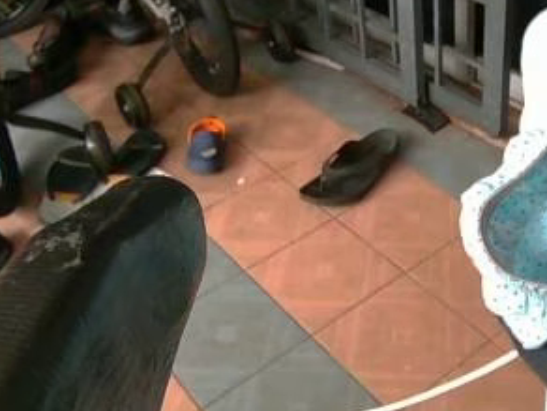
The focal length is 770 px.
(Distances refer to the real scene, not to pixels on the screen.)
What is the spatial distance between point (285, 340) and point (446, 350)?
244mm

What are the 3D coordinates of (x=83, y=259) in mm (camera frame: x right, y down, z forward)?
(-17, 5, 76)

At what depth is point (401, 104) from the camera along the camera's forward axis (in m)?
1.552

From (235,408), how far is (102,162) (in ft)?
2.039

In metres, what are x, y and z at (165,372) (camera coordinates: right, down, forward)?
(-0.012, 0.019, 0.093)

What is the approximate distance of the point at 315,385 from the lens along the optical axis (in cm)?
109.9

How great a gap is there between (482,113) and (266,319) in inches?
22.33

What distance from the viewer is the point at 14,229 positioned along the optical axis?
1478 millimetres

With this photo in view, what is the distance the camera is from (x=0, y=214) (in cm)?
142.8

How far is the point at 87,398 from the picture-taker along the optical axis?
69mm

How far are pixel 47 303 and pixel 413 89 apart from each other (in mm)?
1464

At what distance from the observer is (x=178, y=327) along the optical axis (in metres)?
0.098

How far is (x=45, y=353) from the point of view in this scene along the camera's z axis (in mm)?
66

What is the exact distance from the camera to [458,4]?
1365 mm

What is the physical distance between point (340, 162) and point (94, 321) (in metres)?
1.344

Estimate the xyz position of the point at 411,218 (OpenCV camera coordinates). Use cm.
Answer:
(24.2, 2.2, 130.9)

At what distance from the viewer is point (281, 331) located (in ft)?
3.883
